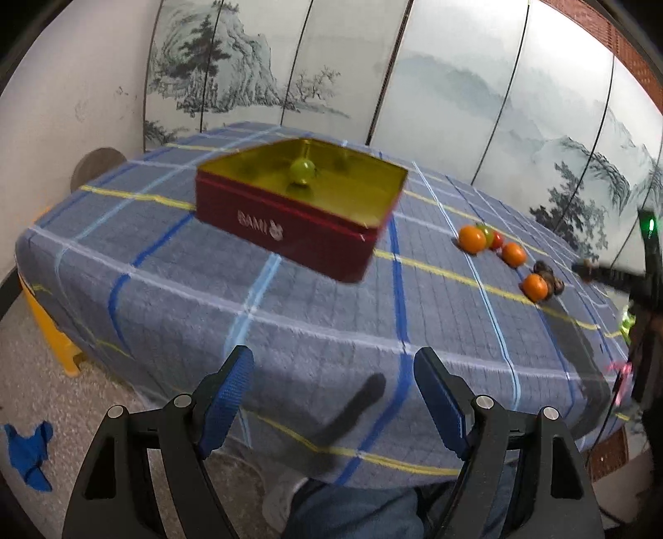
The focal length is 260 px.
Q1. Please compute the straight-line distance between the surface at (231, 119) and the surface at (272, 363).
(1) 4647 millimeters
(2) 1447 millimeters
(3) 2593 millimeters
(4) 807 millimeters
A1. 2

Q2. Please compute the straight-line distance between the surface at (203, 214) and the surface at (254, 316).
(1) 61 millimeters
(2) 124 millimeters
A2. 2

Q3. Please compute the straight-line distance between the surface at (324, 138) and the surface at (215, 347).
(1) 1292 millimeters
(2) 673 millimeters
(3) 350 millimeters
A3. 2

